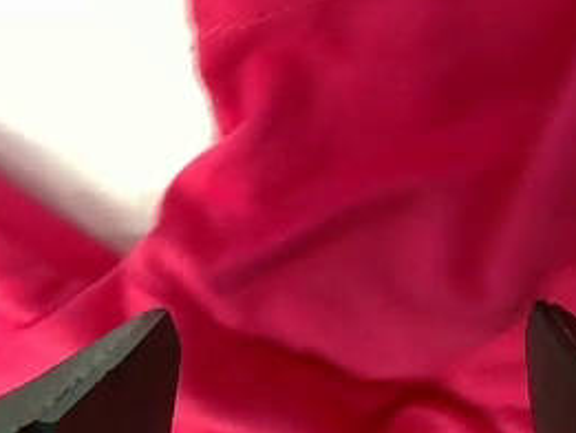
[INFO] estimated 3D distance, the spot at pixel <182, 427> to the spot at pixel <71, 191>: 2.2 inches
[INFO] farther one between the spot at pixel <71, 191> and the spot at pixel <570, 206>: The spot at pixel <71, 191>
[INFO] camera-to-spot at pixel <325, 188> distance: 6.1 inches
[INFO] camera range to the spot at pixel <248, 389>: 6.8 inches
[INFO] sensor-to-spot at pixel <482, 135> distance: 5.7 inches
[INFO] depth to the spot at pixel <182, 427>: 7.4 inches
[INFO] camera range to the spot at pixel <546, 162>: 5.3 inches
